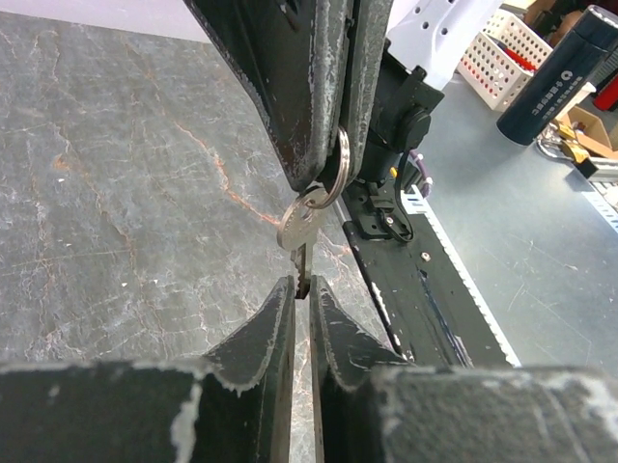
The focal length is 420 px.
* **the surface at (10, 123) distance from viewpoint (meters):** 0.390
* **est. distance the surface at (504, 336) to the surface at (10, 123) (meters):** 0.526
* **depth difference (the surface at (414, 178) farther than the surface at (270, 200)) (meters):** 0.102
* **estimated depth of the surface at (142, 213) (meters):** 0.376
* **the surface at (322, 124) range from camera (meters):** 0.092
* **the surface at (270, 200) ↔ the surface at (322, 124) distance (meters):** 0.351
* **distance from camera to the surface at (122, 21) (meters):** 0.560
